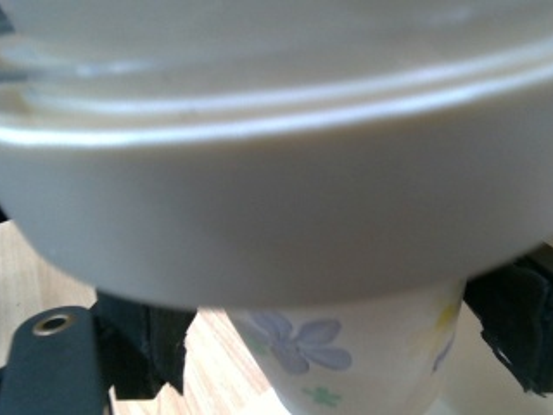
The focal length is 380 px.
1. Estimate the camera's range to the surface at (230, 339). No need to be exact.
Approximately 24 centimetres.
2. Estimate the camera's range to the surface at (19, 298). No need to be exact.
Approximately 30 centimetres.
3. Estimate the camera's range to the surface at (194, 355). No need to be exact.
Approximately 23 centimetres.
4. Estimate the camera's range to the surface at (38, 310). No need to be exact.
Approximately 29 centimetres.
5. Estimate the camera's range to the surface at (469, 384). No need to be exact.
Approximately 14 centimetres.
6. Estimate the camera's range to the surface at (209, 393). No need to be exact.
Approximately 21 centimetres.
